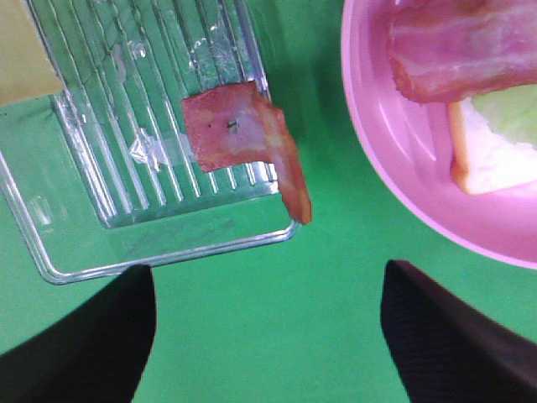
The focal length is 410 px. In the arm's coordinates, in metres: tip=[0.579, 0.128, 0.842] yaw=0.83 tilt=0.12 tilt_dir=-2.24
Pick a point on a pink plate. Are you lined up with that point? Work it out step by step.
Pink plate: pixel (404, 134)
Spot straight below the gripper: (288, 166)
Error right in the image: about 0.056 m
Error up in the image: about 0.024 m
Image right, in the arm's axes = (cos(yaw), sin(yaw)) = (cos(0.83), sin(0.83)) = (0.675, 0.738)
Image up, in the arm's axes = (-sin(yaw), cos(yaw)) = (-0.738, 0.675)
Move = error right * image right + error up * image up = 0.056 * (0.675, 0.738) + 0.024 * (-0.738, 0.675) = (0.020, 0.058) m
Goal = tip + move = (0.579, 0.128) + (0.020, 0.058) = (0.599, 0.186) m
Length of the move = sqrt(0.020^2 + 0.058^2) = 0.061 m
Lined up (within 0.02 m)? 0.061 >= 0.02, so no
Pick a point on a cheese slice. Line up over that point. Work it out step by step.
Cheese slice: pixel (28, 77)
Spot straight below the gripper: (288, 166)
Error right in the image: about -0.133 m
Error up in the image: about 0.043 m
Image right, in the arm's axes = (cos(yaw), sin(yaw)) = (cos(0.83), sin(0.83)) = (0.675, 0.738)
Image up, in the arm's axes = (-sin(yaw), cos(yaw)) = (-0.738, 0.675)
Move = error right * image right + error up * image up = -0.133 * (0.675, 0.738) + 0.043 * (-0.738, 0.675) = (-0.122, -0.069) m
Goal = tip + move = (0.579, 0.128) + (-0.122, -0.069) = (0.457, 0.059) m
Length of the move = sqrt((-0.122)^2 + (-0.069)^2) = 0.140 m
Lined up before the move (within 0.02 m)? 0.140 >= 0.02, so no
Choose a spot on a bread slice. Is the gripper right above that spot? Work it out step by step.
Bread slice: pixel (491, 161)
Spot straight below the gripper: (288, 166)
Error right in the image: about 0.092 m
Error up in the image: about 0.016 m
Image right, in the arm's axes = (cos(yaw), sin(yaw)) = (cos(0.83), sin(0.83)) = (0.675, 0.738)
Image up, in the arm's axes = (-sin(yaw), cos(yaw)) = (-0.738, 0.675)
Move = error right * image right + error up * image up = 0.092 * (0.675, 0.738) + 0.016 * (-0.738, 0.675) = (0.050, 0.079) m
Goal = tip + move = (0.579, 0.128) + (0.050, 0.079) = (0.629, 0.207) m
Length of the move = sqrt(0.050^2 + 0.079^2) = 0.093 m
Lined up (within 0.02 m)? 0.093 >= 0.02, so no
